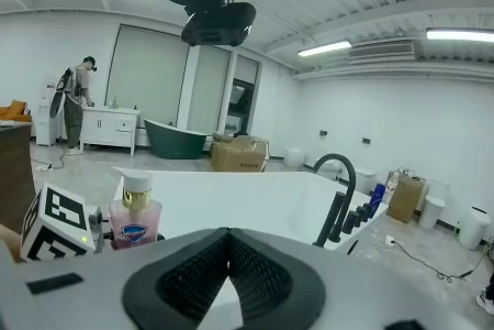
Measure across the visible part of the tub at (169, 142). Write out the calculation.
True size ≈ 106.8 cm
Opposite edges: (149, 137), (202, 150)
Size in pixels = √((202 − 149)² + (150 − 137)²) = 55 px
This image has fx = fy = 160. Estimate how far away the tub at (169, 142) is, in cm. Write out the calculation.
Distance from the camera = focal length × true size ÷ size in pixels = 160 × 106.8 ÷ 55 = 310.7 cm
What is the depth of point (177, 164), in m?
2.84
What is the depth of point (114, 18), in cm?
246.5
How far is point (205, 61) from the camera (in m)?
3.55
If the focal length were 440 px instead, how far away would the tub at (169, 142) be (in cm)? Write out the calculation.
Distance from the camera = focal length × true size ÷ size in pixels = 440 × 106.8 ÷ 55 = 854.4 cm
